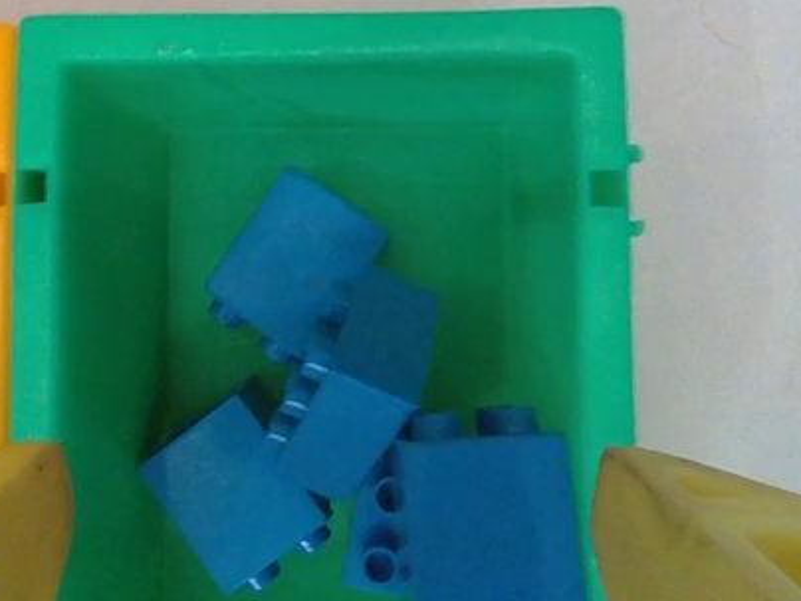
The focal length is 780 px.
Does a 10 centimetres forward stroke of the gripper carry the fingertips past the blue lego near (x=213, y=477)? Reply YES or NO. YES.
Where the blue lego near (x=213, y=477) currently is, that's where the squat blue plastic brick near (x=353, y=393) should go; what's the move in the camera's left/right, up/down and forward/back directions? Left 3.3 centimetres, down 2.9 centimetres and forward 3.3 centimetres.
